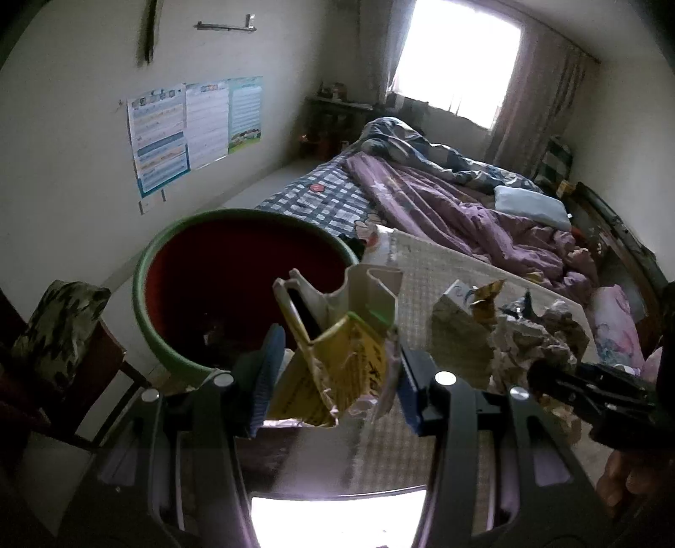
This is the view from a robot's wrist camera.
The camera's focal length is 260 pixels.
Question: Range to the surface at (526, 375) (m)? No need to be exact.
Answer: The range from the camera to the surface at (526, 375) is 0.12 m.

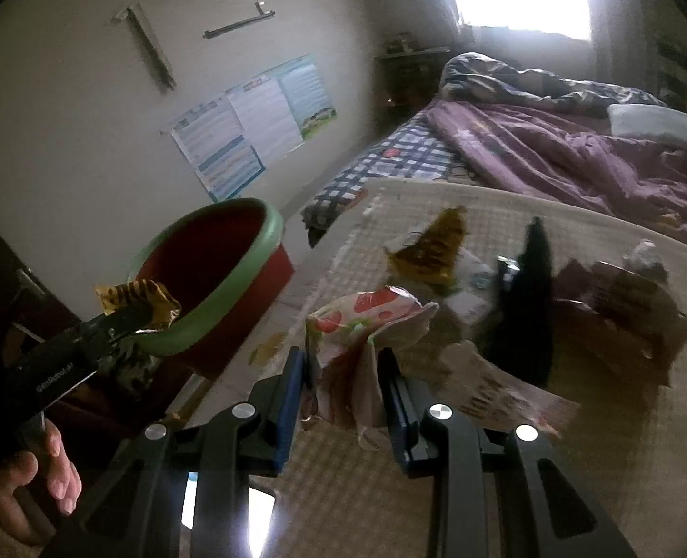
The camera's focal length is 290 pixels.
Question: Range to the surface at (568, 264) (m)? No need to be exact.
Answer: The range from the camera to the surface at (568, 264) is 0.19 m.

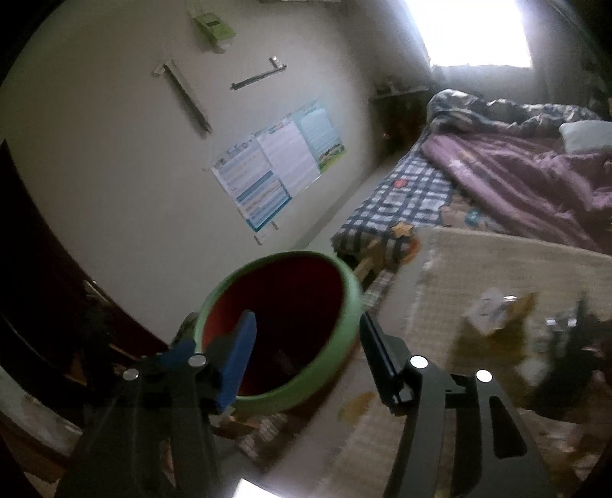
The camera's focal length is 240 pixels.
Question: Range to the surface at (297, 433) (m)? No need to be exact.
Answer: The range from the camera to the surface at (297, 433) is 0.22 m.

